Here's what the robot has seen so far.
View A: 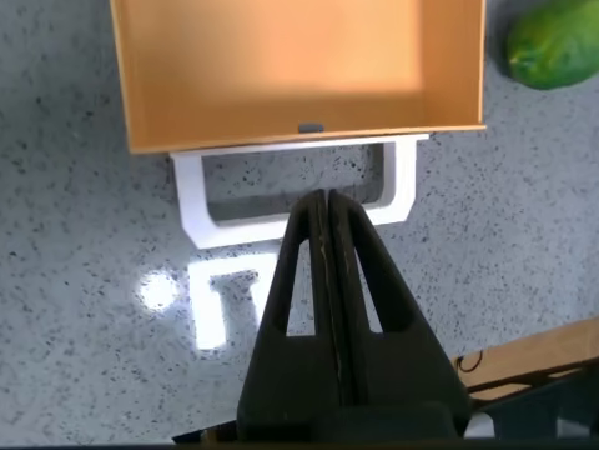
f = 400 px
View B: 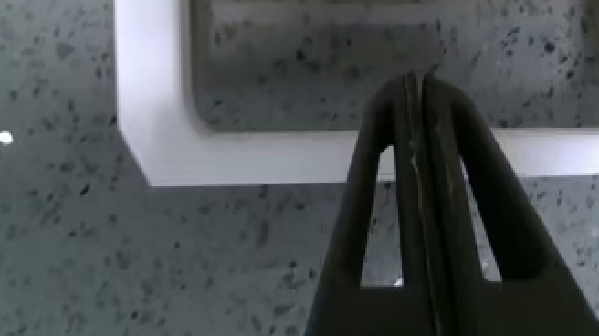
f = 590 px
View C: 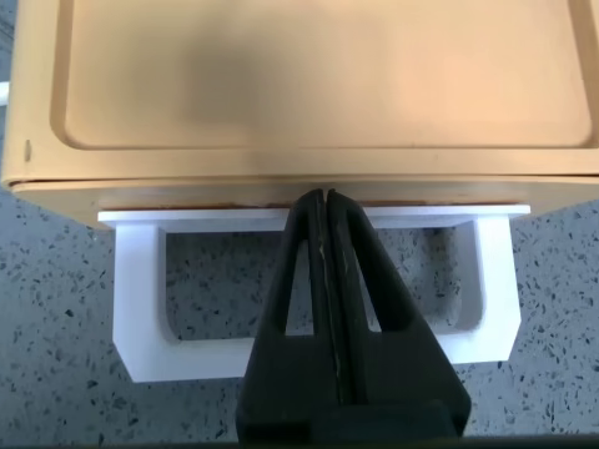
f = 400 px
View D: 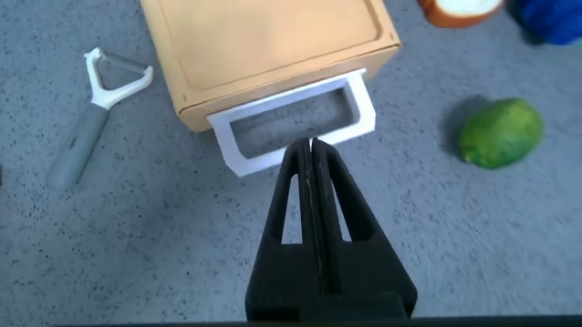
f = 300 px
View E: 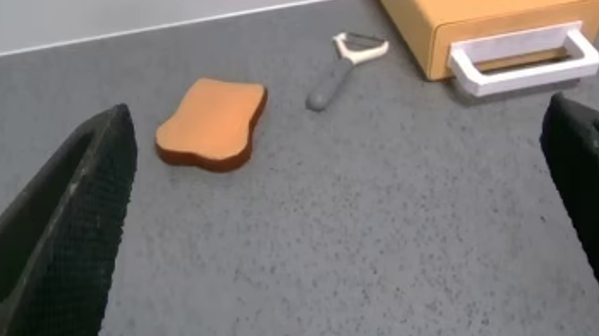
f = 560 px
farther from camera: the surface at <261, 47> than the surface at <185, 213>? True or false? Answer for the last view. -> true
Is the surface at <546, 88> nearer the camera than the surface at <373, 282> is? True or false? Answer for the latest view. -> false
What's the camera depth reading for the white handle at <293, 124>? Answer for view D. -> It's about 0.308 m away.
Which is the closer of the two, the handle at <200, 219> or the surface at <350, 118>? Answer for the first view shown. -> The handle at <200, 219> is in front.
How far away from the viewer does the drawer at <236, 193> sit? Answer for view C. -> It's roughly 0.117 m from the lens.
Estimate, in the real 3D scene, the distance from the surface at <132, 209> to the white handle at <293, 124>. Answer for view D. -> I get 0.177 m.
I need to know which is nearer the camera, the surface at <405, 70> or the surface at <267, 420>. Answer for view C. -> The nearer one is the surface at <267, 420>.
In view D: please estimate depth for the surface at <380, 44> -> 0.246 m.
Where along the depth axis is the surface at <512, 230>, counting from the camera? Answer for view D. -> About 0.325 m from the camera.
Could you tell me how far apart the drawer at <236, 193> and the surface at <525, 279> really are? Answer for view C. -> I get 0.156 m.
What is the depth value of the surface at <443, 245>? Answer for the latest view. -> It's roughly 0.473 m from the lens.
